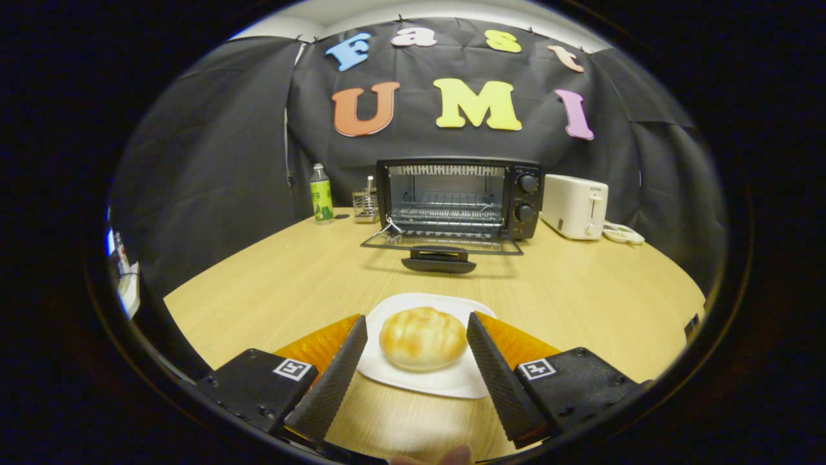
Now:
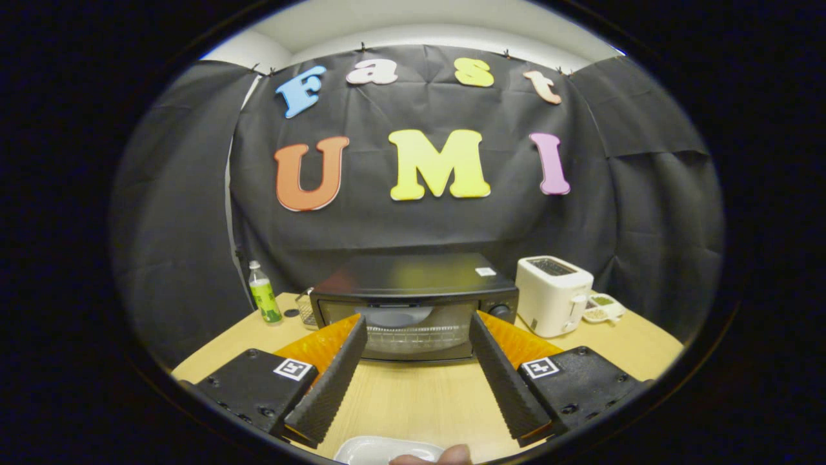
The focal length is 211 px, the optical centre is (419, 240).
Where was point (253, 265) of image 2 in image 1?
[317, 166]
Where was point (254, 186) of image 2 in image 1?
[311, 120]
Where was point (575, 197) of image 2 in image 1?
[600, 148]
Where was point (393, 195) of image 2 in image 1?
[439, 123]
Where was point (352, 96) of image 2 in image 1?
[398, 54]
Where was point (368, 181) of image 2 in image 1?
[417, 113]
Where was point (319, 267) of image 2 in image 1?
hidden
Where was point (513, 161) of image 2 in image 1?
[542, 108]
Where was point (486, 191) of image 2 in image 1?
[518, 126]
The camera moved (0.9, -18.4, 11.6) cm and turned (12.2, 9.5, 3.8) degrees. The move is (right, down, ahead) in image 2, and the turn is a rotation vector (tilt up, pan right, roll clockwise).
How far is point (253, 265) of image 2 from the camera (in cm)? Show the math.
Same point in image 1: (317, 166)
Lens distortion: too large to triangulate
Depth by eye ≈ 40.2 cm
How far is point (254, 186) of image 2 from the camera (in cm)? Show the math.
Same point in image 1: (311, 120)
Lens distortion: too large to triangulate
Depth by eye ≈ 62.4 cm
